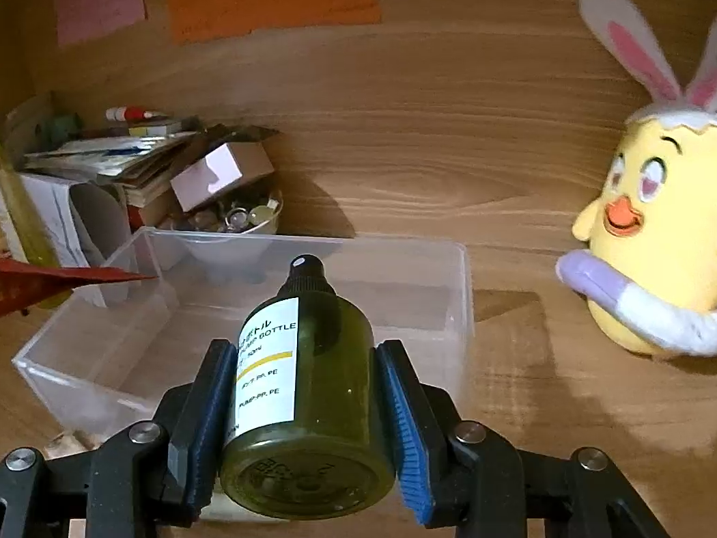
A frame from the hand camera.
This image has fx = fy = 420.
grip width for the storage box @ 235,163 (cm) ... 3.8
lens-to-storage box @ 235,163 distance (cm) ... 35.1
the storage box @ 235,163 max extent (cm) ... 9.2
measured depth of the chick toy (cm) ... 20.2
